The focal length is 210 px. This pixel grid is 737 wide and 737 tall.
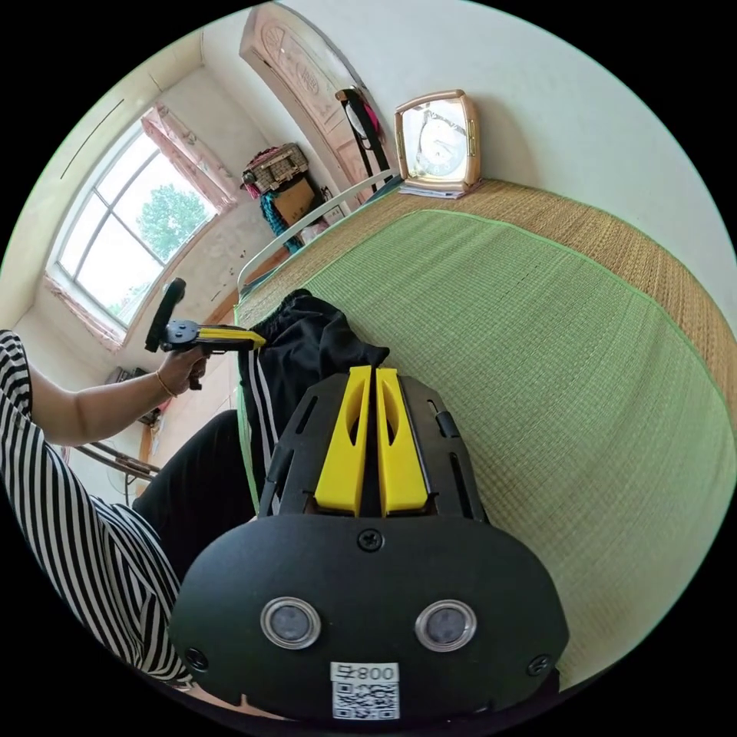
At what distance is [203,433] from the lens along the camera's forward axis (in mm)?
299

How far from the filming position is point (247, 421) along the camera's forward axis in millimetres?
295

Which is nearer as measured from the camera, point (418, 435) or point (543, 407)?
point (418, 435)

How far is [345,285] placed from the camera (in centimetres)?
40.4

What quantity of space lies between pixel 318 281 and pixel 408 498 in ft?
1.601

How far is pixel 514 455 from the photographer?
0.544 ft

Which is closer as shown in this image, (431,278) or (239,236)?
(431,278)

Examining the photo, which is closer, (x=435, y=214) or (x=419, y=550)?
(x=419, y=550)

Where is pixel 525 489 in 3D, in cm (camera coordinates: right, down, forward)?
(13.9, 10.3, 14.7)

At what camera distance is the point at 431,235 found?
0.376 metres

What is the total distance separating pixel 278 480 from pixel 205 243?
2566mm

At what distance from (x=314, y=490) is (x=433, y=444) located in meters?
0.045

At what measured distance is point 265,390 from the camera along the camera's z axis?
0.970 feet

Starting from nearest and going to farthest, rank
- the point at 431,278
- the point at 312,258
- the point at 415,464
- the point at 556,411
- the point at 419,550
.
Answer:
the point at 419,550, the point at 415,464, the point at 556,411, the point at 431,278, the point at 312,258

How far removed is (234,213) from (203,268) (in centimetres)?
65.6

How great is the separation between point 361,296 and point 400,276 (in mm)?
76

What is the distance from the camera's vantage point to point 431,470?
67 millimetres

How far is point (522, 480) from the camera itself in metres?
0.152

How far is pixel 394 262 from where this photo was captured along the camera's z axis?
0.376 m

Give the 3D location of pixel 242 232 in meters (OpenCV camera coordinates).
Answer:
(-1.294, -1.439, 1.666)

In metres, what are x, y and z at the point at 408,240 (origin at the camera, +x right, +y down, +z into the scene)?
(0.079, -0.282, 0.399)

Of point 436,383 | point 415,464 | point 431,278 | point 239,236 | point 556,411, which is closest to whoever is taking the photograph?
point 415,464

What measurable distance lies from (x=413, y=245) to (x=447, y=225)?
0.094m
